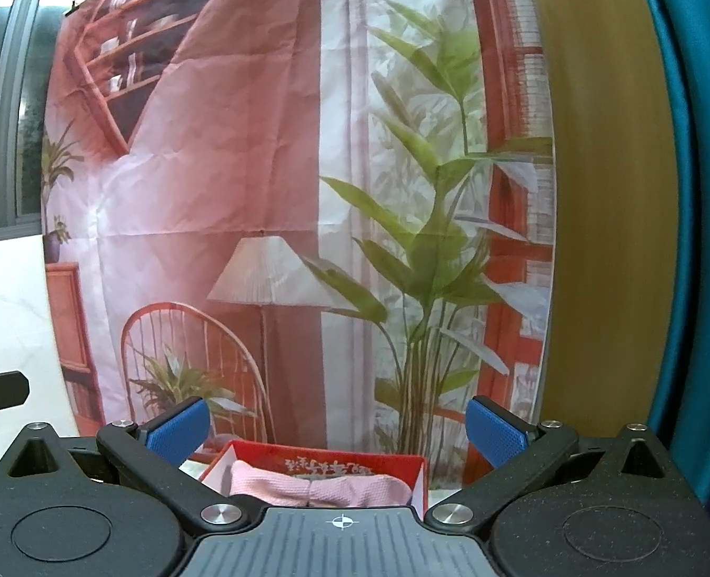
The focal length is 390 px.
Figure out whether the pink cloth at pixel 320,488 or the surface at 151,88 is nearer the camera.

The pink cloth at pixel 320,488 is in front.

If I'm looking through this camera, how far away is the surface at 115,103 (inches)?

I'd say 29.1 in.

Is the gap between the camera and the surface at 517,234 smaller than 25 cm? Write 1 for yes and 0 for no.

0

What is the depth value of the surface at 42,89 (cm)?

I'd estimate 88.0 cm.

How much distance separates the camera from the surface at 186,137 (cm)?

Maybe 70.1 cm.

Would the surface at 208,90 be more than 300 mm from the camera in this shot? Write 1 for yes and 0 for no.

1

